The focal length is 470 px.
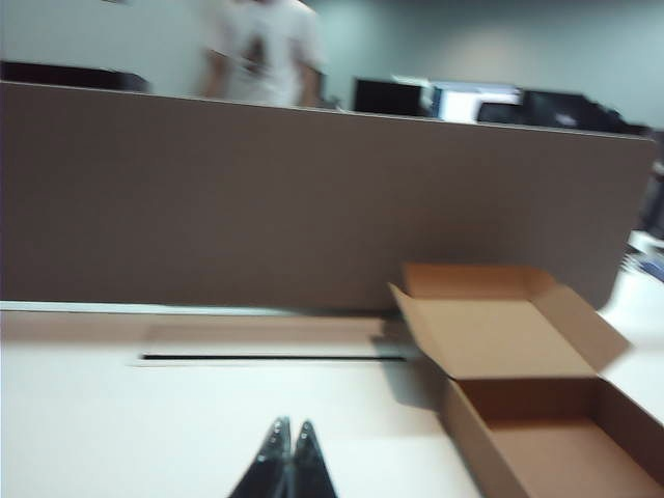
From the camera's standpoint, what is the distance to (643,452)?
519 millimetres

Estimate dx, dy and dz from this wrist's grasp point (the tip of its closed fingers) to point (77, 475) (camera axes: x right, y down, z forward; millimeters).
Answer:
(-242, 177, 355)

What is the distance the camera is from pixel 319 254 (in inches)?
29.96

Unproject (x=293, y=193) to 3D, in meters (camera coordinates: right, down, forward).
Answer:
(-0.073, -0.087, 0.720)

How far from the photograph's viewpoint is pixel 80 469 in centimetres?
45.7

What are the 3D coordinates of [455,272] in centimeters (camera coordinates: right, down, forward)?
(18.2, 3.5, 74.4)

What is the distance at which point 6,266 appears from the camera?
0.71 meters

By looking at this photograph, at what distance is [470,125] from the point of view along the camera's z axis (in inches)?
28.17

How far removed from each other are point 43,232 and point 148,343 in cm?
22.9

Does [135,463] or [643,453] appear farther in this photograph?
[643,453]

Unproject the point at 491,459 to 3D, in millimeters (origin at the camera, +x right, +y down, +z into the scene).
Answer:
(144, 200, 452)

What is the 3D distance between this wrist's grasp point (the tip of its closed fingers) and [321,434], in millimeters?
469

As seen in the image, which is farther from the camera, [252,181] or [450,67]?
[450,67]

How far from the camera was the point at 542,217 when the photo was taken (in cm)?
78.5

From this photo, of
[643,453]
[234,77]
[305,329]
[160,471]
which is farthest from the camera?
[234,77]

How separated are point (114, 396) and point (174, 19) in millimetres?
1962

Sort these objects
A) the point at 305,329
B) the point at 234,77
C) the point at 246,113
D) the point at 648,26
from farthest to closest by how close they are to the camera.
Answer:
the point at 648,26 > the point at 234,77 > the point at 305,329 > the point at 246,113

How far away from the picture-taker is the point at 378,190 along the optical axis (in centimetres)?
73.5

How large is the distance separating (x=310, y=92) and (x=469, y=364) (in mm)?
1882

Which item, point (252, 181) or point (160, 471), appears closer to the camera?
point (160, 471)

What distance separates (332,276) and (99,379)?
36.3 cm

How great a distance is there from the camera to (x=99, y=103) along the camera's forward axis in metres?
0.65

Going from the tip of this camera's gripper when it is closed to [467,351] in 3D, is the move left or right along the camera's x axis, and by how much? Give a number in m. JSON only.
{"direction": "right", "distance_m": 0.172}

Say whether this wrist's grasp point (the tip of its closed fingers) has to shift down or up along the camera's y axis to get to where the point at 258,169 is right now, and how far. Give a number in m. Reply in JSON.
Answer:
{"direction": "up", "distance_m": 0.158}

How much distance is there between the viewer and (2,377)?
1.913 feet

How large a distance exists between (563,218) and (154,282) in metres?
0.68

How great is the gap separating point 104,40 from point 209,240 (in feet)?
5.80
